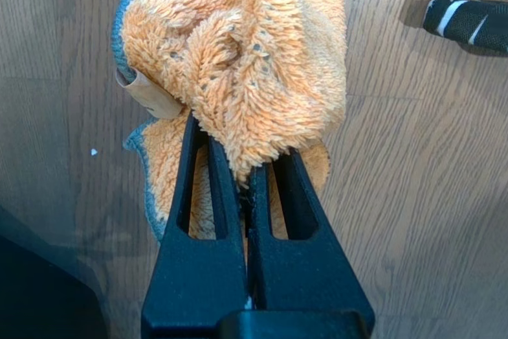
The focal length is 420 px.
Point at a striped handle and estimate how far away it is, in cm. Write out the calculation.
Location: (475, 23)
Edge pixels: (483, 47), (489, 1)
Span in pixels = √((489 - 483)² + (47 - 1)²) = 46 px
Actual span ≈ 3.5 cm
Distance from the camera = focal length · actual span / span in pixels = 420 · 3.5 / 46 = 32.0 cm
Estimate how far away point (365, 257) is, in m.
0.511
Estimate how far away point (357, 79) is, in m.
0.421
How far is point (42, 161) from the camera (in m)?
0.469
